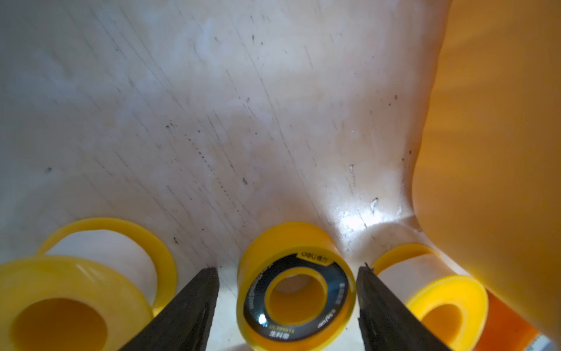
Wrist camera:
Question: how to center the jaws on the yellow roll at (445, 297)? left or right, up or down, how much
(in cm) No need to be exact.
Answer: Right by 7 centimeters, then down by 0 centimeters

Question: how far away is the yellow roll at (445, 297) from the camera in this shot
(in cm) No need to be exact.
Answer: 9 centimeters

